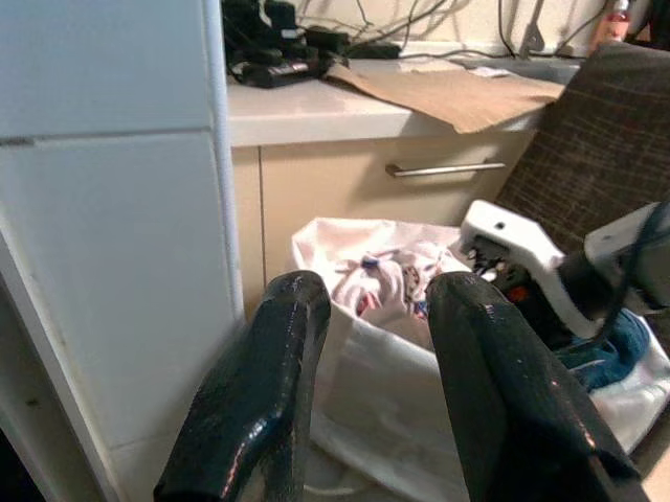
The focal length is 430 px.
Is there a bar handle in this image? Write 1 for yes and 0 for no.
1
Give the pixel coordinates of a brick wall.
The camera can't see the brick wall from here.
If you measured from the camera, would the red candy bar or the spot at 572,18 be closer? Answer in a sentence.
I'd need a view that shows the red candy bar, and this one doesn't.
